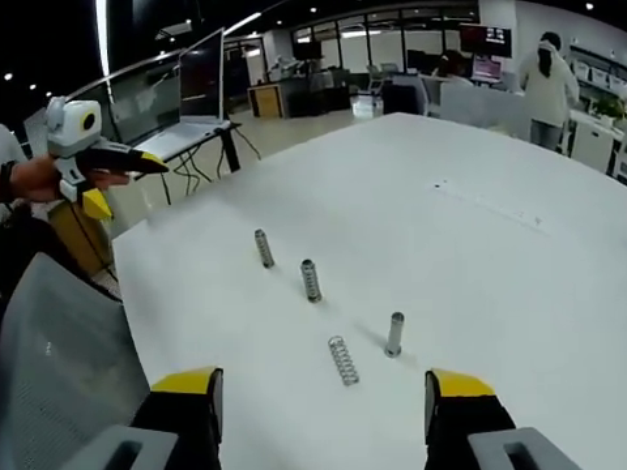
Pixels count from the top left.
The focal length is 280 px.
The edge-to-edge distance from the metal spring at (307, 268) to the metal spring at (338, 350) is 0.06 m.
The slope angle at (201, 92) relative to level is 78°.
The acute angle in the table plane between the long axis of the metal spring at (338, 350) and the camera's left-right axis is 74°.
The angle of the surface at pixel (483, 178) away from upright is 90°.
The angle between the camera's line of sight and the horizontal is 35°.
